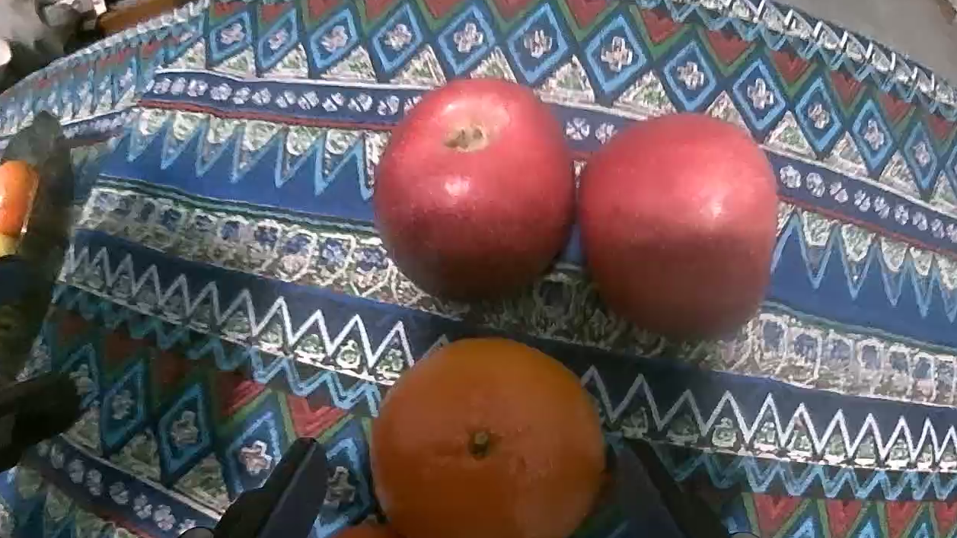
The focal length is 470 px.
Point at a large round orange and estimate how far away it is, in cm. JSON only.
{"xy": [487, 440], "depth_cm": 10.8}
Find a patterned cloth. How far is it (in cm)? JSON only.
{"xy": [842, 440], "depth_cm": 13.8}
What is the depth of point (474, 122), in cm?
12.9
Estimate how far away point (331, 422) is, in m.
0.169
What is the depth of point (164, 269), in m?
0.184
